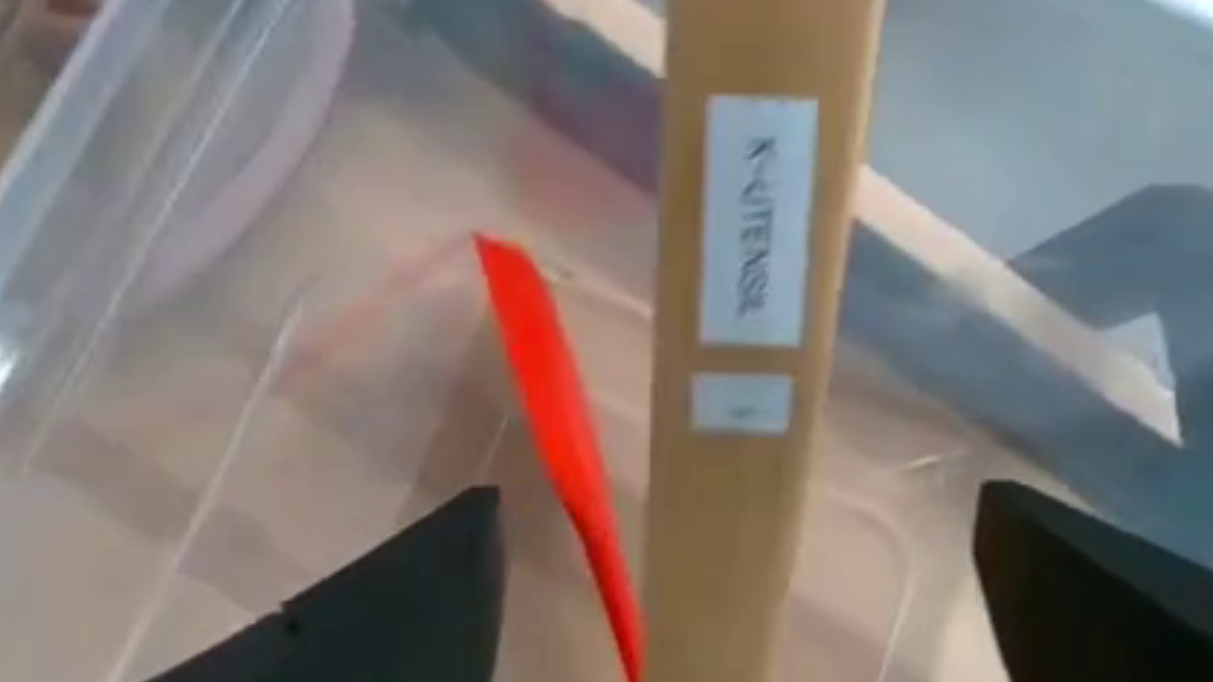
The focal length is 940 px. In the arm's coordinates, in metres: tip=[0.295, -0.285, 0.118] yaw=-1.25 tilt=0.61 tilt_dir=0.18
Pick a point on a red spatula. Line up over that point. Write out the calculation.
Red spatula: at (567, 457)
Where the gripper would land: (756, 518)
Gap right in the picture: about -0.023 m
Gap up in the picture: about 0.020 m
Picture right, in the arm's axes = (cos(yaw), sin(yaw)) = (cos(-1.25), sin(-1.25)) = (0.315, -0.949)
Picture up, in the arm's axes = (-sin(yaw), cos(yaw)) = (0.949, 0.315)
Move = gap right * picture right + gap up * picture up = -0.023 * (0.315, -0.949) + 0.020 * (0.949, 0.315) = (0.012, 0.028) m
New position = tip + move = (0.295, -0.285) + (0.012, 0.028) = (0.307, -0.257) m
Distance to move = sqrt(0.012^2 + 0.028^2) = 0.030 m
Lined up already (within 0.02 m)? 0.030 >= 0.02, so no
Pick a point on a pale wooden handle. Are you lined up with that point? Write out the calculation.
Pale wooden handle: at (744, 271)
Where the gripper would land: (756, 518)
Gap right in the picture: about -0.004 m
Gap up in the picture: about 0.024 m
Picture right, in the arm's axes = (cos(yaw), sin(yaw)) = (cos(-1.25), sin(-1.25)) = (0.315, -0.949)
Picture up, in the arm's axes = (-sin(yaw), cos(yaw)) = (0.949, 0.315)
Move = gap right * picture right + gap up * picture up = -0.004 * (0.315, -0.949) + 0.024 * (0.949, 0.315) = (0.022, 0.011) m
New position = tip + move = (0.295, -0.285) + (0.022, 0.011) = (0.317, -0.274) m
Distance to move = sqrt(0.022^2 + 0.011^2) = 0.025 m
Lined up (within 0.02 m)? 0.025 >= 0.02, so no
